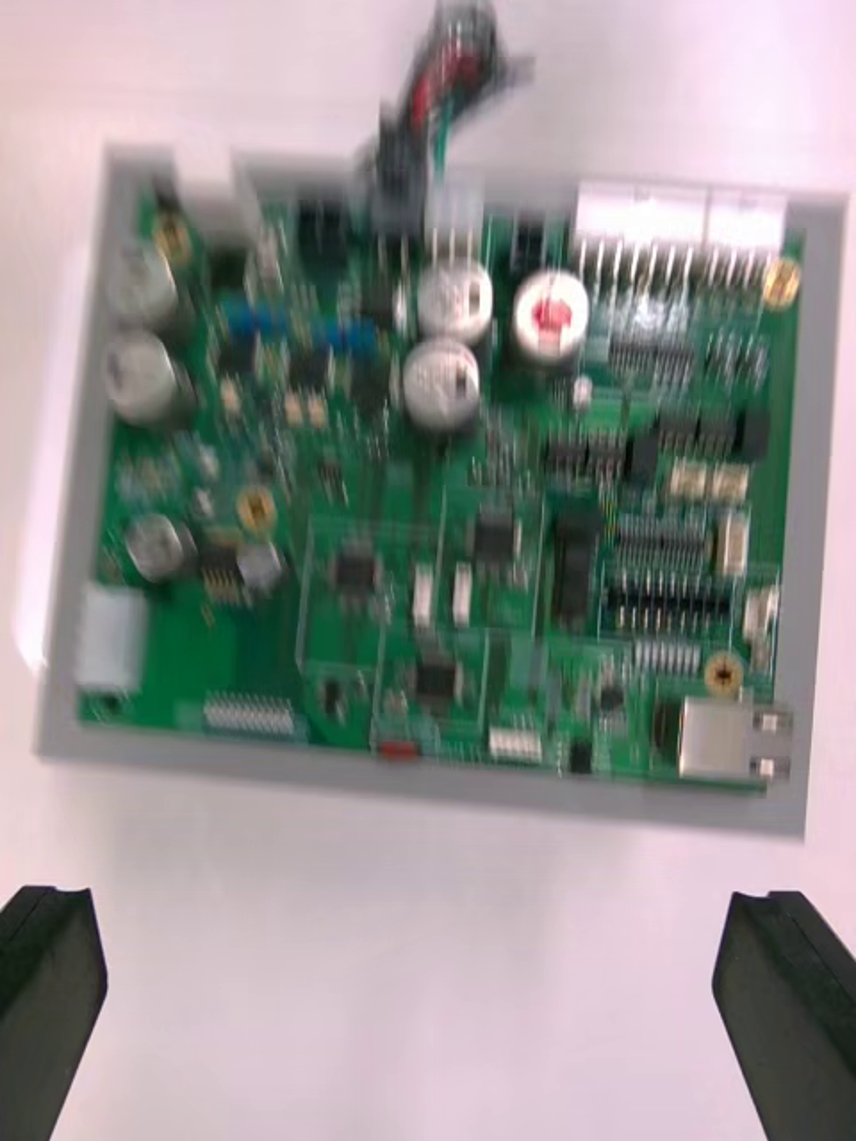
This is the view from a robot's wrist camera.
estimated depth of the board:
17 centimetres.
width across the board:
17 centimetres.
